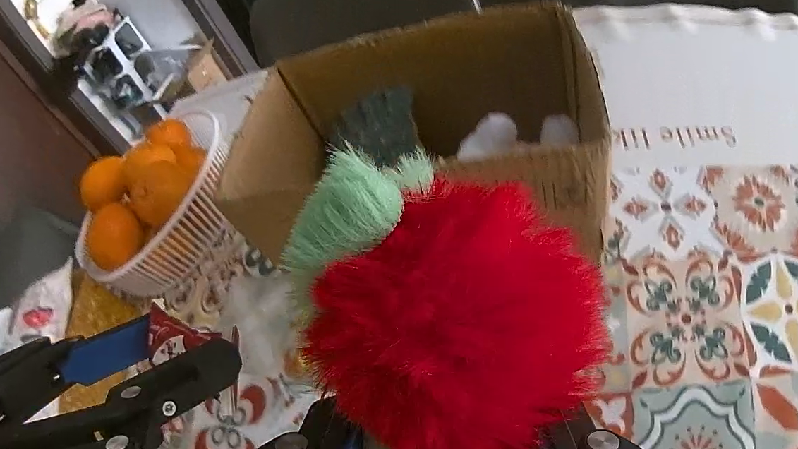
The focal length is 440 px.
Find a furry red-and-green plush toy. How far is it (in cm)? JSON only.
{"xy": [455, 330], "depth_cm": 7.3}
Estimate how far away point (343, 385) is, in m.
0.075
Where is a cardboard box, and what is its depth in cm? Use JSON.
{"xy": [526, 63], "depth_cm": 30.2}
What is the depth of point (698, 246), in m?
0.301
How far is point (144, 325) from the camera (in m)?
0.156
